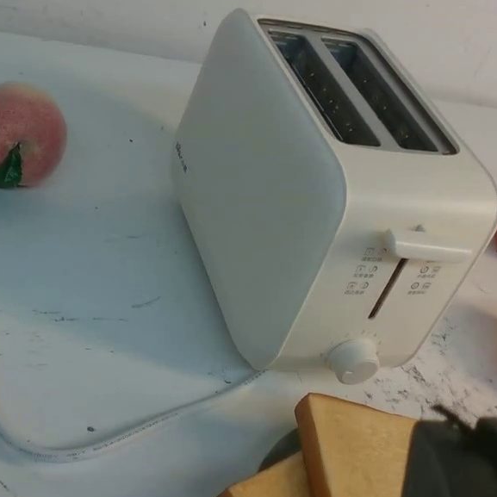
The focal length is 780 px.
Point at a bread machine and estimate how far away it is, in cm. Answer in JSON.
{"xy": [338, 192], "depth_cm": 42.2}
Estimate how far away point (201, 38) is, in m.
0.838
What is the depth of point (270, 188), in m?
0.480
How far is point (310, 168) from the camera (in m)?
0.441
